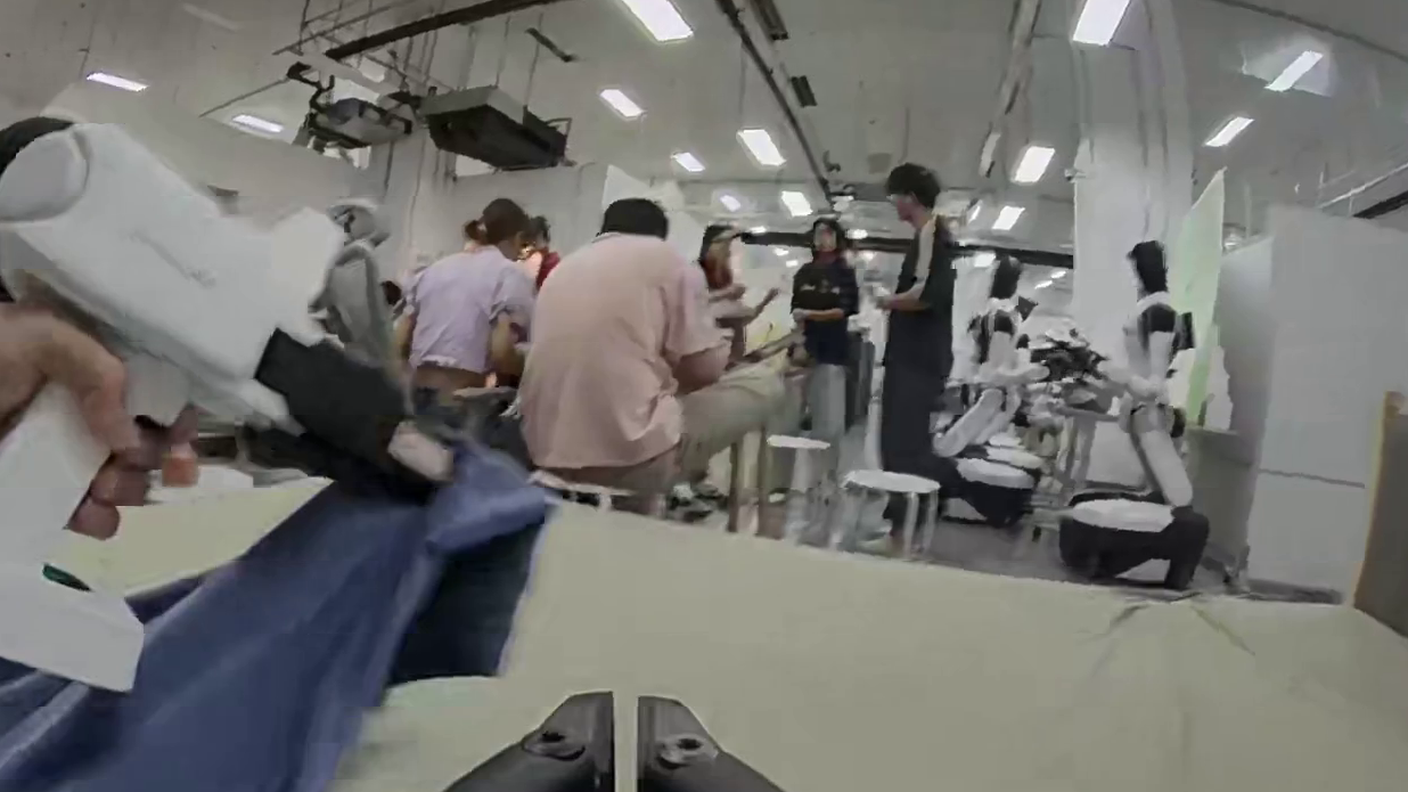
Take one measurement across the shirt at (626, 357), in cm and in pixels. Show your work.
Real span ≈ 56.8 cm
Edges: (607, 467), (647, 238)
Apparent span = √((647 - 607)² + (467 - 238)²) = 232 px
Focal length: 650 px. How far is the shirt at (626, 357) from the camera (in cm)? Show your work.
Depth = focal length × real span / apparent span = 650 × 56.8 / 232 = 159.1 cm
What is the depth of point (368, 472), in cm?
27.8
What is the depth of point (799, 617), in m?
0.718
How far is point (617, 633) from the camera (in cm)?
63.7
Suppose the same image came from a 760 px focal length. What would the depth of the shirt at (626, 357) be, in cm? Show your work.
Depth = focal length × real span / apparent span = 760 × 56.8 / 232 = 186.1 cm
